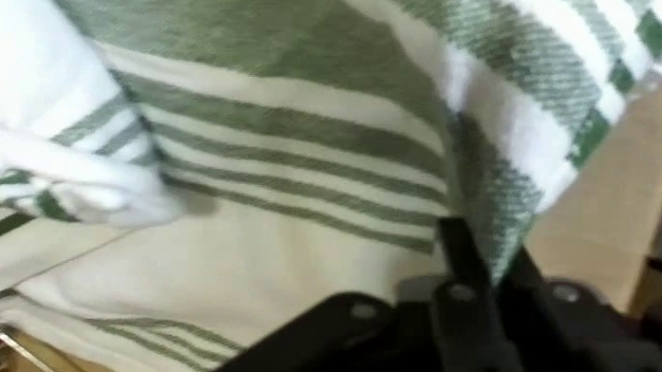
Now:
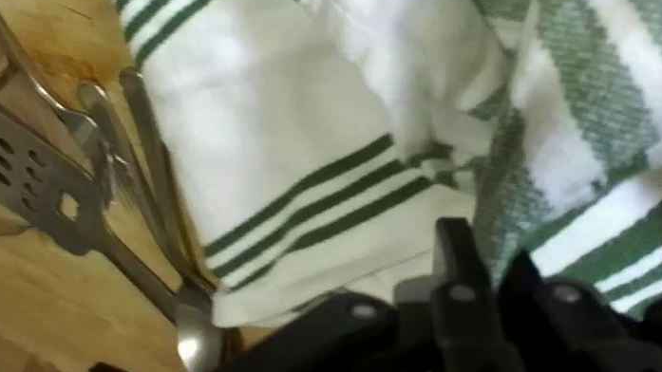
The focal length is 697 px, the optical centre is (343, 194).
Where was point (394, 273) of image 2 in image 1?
[61, 274]
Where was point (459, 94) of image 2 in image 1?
[36, 122]
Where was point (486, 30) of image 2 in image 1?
[88, 56]
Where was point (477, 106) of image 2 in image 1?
[61, 132]
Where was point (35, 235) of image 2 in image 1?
out of view
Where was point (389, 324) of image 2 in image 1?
on the gripper
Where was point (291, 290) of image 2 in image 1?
out of view
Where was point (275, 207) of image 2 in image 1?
out of view
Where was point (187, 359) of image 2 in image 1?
out of view
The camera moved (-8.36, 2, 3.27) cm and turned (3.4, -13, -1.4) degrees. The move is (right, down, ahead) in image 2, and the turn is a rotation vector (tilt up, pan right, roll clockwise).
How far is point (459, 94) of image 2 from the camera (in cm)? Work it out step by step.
Same point in image 1: (36, 122)
Lens distortion: small
With the camera's turn undone = (36, 122) rotated by (-3.4, 13, 1.4) degrees = (213, 162)
Parallax in x = 213 − 459 = -246 px
Pixels from centre = 213 − 343 = -130 px
Depth = (focal length × move right − pixels from centre × move ahead) ÷ parallax = (697 × (-8.36) − (-130) × 3.27) ÷ (-246) = (-5826.92 − (-425.1)) ÷ (-246) = -5401.82 ÷ (-246) = 22.0 cm
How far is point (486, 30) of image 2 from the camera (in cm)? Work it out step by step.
Same point in image 1: (88, 56)
Lens distortion: small
With the camera's turn undone = (88, 56) rotated by (-3.4, 13, 1.4) degrees = (261, 101)
Parallax in x = 261 − 486 = -225 px
Pixels from centre = 261 − 343 = -82 px
Depth = (focal length × move right − pixels from centre × move ahead) ÷ parallax = (697 × (-8.36) − (-82) × 3.27) ÷ (-225) = (-5826.92 − (-268.14)) ÷ (-225) = -5558.78 ÷ (-225) = 24.7 cm
